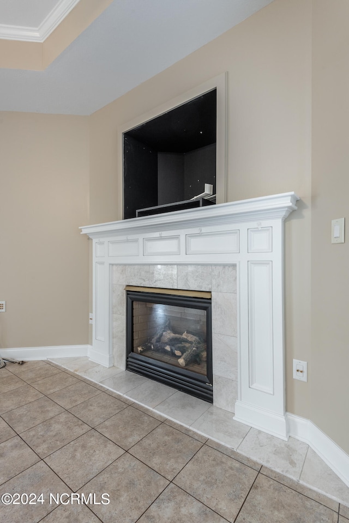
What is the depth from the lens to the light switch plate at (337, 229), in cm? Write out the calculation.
Edges: (338, 218), (338, 243)
Physical size across the view ≈ 13.2 cm
Apparent size = 243 − 218 = 25 px
Focal length ≈ 260 px
Depth = focal length × physical size / apparent size = 260 × 13.2 / 25 = 137.3 cm
